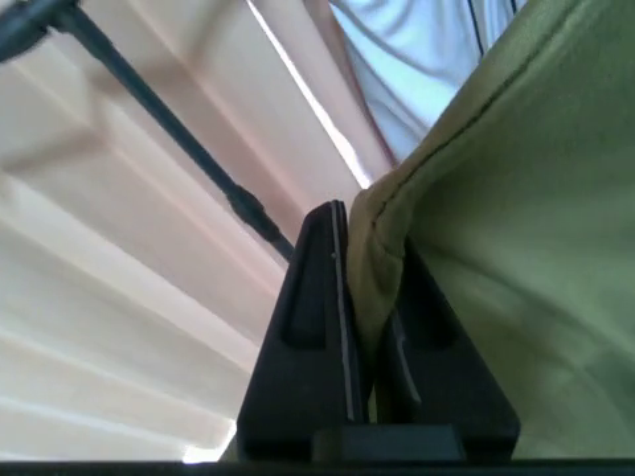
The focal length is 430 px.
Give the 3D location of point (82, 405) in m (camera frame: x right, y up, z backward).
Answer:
(-0.510, -0.362, -0.917)

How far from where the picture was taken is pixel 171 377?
95.4cm

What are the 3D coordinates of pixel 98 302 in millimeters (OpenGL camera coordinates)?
(-391, -114, -757)

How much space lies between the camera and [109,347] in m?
0.82

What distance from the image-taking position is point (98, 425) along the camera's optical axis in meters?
0.99

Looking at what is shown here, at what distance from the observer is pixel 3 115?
494 millimetres

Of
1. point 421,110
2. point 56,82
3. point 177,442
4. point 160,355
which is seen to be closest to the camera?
point 56,82

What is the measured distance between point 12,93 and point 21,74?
25 millimetres

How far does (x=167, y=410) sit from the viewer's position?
3.386 ft

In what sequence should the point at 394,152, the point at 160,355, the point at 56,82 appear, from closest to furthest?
the point at 56,82 < the point at 394,152 < the point at 160,355

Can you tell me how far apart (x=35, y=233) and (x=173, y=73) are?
0.31m

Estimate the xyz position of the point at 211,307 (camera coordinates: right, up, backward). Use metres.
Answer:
(-0.203, -0.131, -0.808)

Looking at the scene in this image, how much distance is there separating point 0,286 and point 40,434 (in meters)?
0.48

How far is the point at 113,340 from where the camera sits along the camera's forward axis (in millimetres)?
819

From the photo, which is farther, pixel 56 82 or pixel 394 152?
pixel 394 152

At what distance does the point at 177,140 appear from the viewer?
0.41 m

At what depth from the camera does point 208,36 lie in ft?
1.77

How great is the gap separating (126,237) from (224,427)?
74.7 centimetres

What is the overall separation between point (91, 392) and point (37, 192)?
1.732 feet

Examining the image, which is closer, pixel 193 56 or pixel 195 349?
pixel 193 56

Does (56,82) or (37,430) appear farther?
(37,430)

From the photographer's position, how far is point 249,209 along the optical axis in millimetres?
472

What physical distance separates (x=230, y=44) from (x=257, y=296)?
1.637 feet
